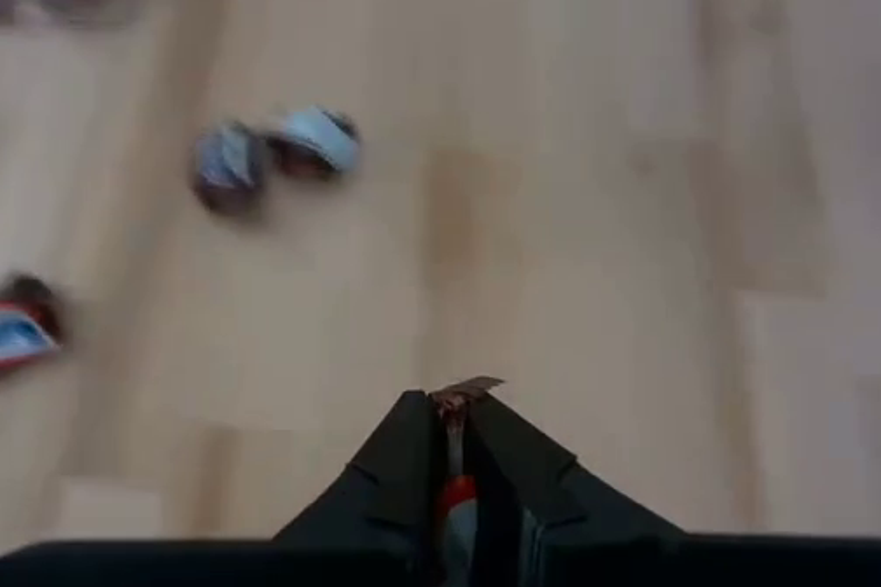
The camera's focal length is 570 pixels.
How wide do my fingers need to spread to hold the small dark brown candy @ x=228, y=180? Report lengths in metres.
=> Close to 0.030 m.
